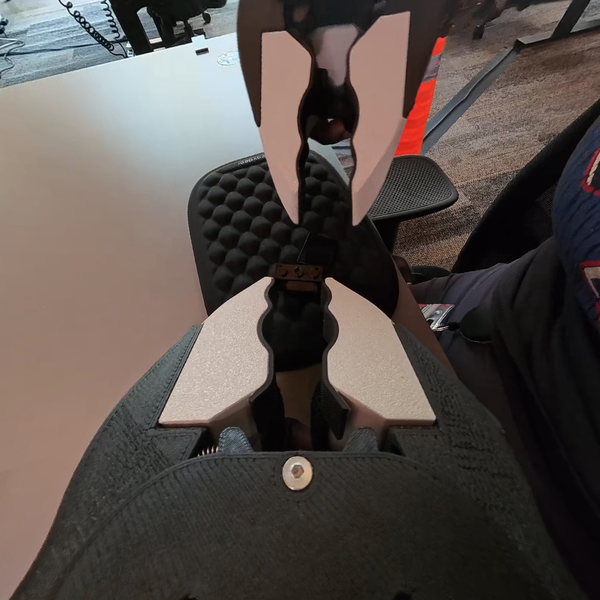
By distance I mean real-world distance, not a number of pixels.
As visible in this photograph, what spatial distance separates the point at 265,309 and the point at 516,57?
8.227 ft

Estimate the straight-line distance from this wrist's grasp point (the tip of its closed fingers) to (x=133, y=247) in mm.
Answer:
154

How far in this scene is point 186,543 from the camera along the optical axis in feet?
0.13

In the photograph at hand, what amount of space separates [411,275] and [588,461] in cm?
29.6

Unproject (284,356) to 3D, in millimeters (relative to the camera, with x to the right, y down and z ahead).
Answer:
(-9, 33, 145)

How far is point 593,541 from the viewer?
4.36 inches

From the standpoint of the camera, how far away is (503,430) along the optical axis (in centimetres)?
14.2

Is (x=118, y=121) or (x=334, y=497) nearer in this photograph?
(x=334, y=497)

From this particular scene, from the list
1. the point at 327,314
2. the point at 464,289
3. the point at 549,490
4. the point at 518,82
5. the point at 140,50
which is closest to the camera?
the point at 327,314

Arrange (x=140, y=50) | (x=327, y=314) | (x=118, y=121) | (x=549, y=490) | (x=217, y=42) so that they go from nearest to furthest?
(x=327, y=314)
(x=549, y=490)
(x=118, y=121)
(x=217, y=42)
(x=140, y=50)

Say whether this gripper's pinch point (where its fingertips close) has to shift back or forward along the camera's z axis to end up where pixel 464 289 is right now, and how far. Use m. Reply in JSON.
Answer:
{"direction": "forward", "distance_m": 0.110}

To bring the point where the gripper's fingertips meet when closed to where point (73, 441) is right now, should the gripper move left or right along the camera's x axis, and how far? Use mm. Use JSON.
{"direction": "left", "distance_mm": 131}

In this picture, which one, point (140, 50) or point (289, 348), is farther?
point (140, 50)

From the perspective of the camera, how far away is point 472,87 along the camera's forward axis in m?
1.42

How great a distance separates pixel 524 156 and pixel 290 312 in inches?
64.35

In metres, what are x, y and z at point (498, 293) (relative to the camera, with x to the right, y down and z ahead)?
(0.139, -0.004, 0.176)

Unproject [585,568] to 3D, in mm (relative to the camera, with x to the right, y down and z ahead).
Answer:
(126, 119, 111)

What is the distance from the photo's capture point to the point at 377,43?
0.12 m

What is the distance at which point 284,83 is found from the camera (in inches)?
5.11

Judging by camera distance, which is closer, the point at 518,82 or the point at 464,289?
the point at 464,289

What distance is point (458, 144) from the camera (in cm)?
125.6

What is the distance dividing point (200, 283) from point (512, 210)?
36.7 centimetres

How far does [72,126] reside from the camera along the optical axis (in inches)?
11.59

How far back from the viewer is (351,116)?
160 millimetres

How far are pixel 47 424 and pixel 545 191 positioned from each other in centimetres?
48.2

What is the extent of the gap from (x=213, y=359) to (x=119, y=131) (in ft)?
1.11

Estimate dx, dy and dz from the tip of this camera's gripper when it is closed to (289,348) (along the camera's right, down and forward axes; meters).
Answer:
(-0.006, 0.037, 0.001)
